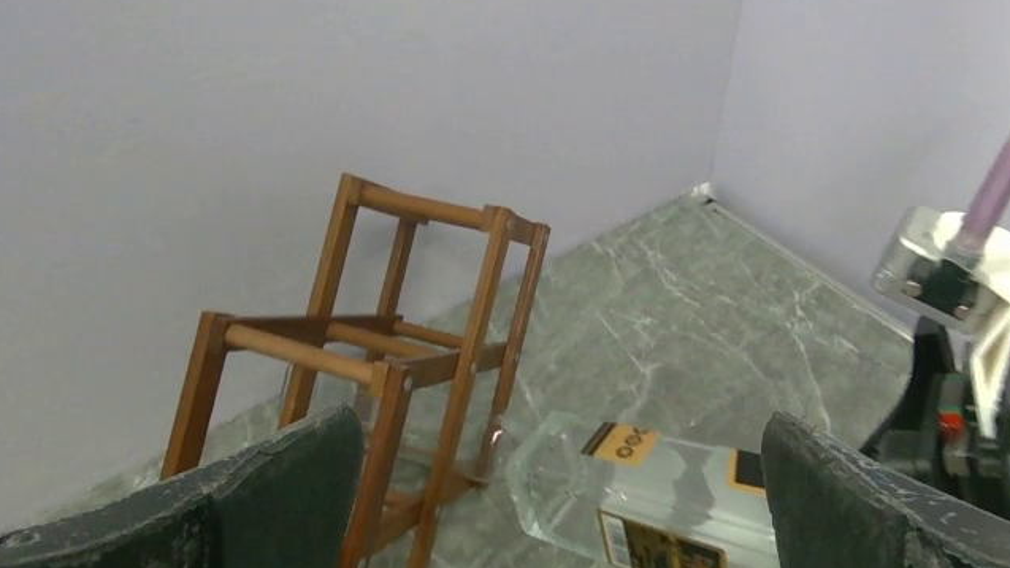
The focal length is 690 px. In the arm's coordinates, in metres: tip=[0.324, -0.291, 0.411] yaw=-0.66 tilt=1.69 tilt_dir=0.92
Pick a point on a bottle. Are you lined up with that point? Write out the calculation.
Bottle: at (647, 500)
Going straight down, the gripper lands: below the picture
Gap right in the picture ≈ 0.044 m
Gap up in the picture ≈ 0.097 m
Picture right, in the arm's axes = (cos(yaw), sin(yaw)) = (cos(-0.66), sin(-0.66)) = (0.790, -0.613)
Picture up, in the arm's axes = (-sin(yaw), cos(yaw)) = (0.613, 0.790)
Move = gap right × picture right + gap up × picture up = 0.044 × (0.790, -0.613) + 0.097 × (0.613, 0.790) = (0.094, 0.050) m
Goal = tip + move = (0.324, -0.291) + (0.094, 0.050) = (0.418, -0.241) m
Length of the move = √(0.094² + 0.050²) = 0.106 m
Lined up (within 0.02 m)? 0.106 ≥ 0.02, so no
